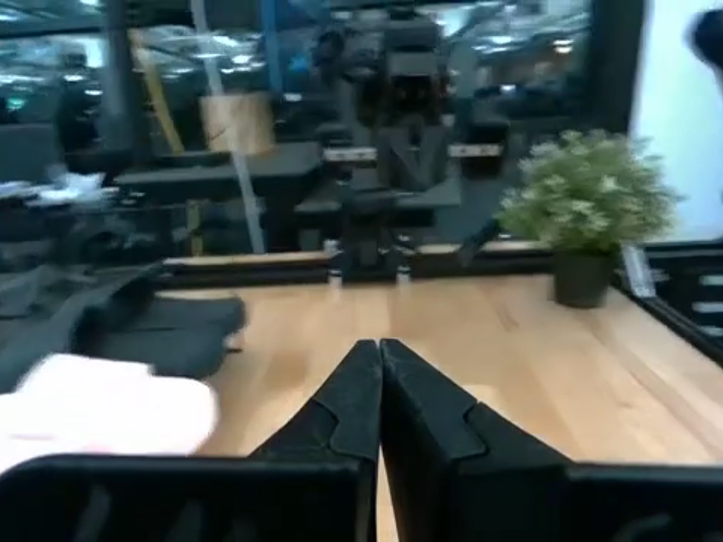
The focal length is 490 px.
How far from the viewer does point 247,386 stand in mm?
516

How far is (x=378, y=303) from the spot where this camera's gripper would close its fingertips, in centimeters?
59.8

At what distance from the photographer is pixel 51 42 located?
3096mm

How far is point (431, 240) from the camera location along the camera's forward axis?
1.061m

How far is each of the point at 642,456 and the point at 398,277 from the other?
17.39 inches

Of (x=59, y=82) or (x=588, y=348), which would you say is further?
(x=59, y=82)

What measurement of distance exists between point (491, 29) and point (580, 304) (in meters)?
2.223

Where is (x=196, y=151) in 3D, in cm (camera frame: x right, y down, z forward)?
(-40.0, -28.9, 115.9)

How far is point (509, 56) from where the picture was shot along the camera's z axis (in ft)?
8.160

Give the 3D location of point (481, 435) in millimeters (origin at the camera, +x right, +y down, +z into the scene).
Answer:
(15, 21, 63)

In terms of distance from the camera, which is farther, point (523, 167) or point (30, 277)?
point (30, 277)

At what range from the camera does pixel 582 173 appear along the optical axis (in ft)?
1.908

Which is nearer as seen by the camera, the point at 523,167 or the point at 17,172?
the point at 523,167

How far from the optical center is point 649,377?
500 millimetres

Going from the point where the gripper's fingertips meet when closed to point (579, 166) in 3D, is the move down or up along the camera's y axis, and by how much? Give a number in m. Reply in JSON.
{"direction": "up", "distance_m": 0.143}

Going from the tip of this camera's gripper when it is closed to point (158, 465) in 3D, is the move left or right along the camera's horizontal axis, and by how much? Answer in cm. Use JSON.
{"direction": "left", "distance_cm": 1.8}

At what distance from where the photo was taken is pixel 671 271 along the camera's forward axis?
792 mm

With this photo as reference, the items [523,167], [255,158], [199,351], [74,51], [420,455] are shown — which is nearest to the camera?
[420,455]

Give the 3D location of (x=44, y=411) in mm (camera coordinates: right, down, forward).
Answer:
(-209, 93, 306)

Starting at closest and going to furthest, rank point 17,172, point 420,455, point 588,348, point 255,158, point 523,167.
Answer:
1. point 420,455
2. point 588,348
3. point 523,167
4. point 255,158
5. point 17,172

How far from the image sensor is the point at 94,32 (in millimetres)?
3094

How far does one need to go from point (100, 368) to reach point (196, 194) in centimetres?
77.5

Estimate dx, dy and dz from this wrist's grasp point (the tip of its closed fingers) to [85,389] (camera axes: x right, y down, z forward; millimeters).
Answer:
(-195, 61, 214)

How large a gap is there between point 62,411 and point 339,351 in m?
0.323

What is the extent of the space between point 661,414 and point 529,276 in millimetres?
362

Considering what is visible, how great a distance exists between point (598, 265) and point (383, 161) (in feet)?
1.092

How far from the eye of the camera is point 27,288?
318.3 cm
